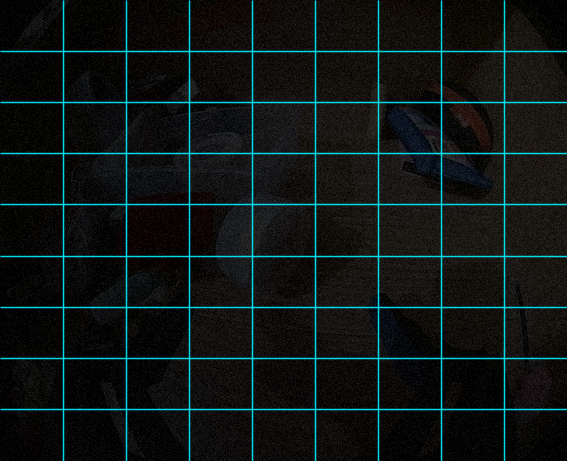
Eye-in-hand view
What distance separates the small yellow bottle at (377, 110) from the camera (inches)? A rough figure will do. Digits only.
11
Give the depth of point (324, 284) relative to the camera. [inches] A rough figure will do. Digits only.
6
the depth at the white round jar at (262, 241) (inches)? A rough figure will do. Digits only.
4
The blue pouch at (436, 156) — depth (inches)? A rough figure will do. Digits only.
7
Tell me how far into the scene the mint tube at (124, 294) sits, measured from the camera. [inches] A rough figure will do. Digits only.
5
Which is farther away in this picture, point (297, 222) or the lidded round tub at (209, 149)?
lidded round tub at (209, 149)
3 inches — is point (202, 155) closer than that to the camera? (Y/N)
N
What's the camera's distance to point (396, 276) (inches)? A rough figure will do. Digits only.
6
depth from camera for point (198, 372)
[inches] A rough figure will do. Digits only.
5
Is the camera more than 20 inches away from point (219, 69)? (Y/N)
N
